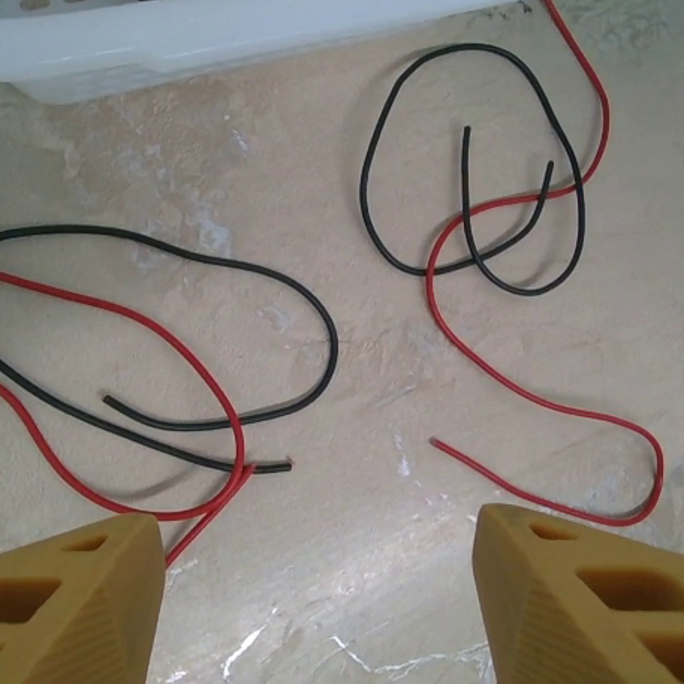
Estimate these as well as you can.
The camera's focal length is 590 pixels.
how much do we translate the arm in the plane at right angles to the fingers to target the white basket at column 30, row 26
left: 2.5 inches / up: 2.9 inches
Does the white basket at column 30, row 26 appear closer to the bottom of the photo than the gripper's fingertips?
no
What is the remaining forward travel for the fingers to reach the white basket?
2.9 inches
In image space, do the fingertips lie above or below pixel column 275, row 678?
above
